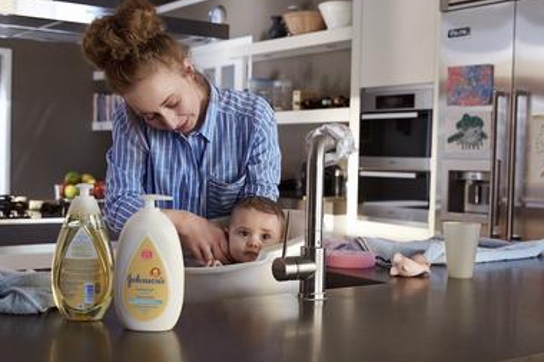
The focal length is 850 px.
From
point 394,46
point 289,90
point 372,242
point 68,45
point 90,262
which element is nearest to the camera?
point 90,262

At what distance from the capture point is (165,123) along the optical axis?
2.01 metres

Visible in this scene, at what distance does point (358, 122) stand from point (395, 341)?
3.86 metres

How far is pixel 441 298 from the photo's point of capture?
5.20 feet

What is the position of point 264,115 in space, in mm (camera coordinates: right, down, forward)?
(-20, -169, 2195)

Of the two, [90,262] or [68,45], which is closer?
[90,262]

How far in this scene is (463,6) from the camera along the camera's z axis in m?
4.30

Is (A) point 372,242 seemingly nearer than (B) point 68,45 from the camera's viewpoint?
Yes

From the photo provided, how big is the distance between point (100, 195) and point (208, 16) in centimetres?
237

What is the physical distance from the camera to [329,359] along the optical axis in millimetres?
1053

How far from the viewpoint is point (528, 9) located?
13.1 ft

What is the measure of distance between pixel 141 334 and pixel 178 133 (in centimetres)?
100

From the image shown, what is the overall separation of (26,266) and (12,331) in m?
2.72

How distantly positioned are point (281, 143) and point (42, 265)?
8.89ft

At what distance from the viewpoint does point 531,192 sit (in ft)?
13.1

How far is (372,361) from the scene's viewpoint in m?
1.06

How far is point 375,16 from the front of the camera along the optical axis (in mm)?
4864

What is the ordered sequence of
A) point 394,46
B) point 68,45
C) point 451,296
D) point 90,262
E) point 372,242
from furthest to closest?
1. point 68,45
2. point 394,46
3. point 372,242
4. point 451,296
5. point 90,262

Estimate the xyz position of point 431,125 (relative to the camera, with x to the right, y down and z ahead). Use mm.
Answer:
(839, -293, 4511)

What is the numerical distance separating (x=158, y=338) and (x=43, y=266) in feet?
9.27

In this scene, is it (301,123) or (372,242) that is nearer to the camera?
(372,242)

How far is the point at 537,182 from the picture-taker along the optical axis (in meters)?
3.96

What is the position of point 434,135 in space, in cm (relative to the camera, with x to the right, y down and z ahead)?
(85, -24, 449)
